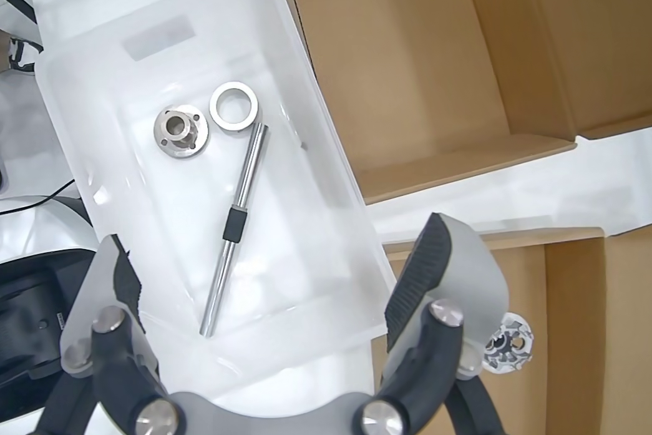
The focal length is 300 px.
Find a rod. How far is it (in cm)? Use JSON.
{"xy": [239, 198], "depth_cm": 30.9}
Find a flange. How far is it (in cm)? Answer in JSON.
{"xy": [183, 130], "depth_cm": 30.4}
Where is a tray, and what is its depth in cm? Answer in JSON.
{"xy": [330, 142], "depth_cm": 23.4}
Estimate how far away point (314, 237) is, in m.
0.318
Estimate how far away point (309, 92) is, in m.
0.238
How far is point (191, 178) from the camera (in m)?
0.311
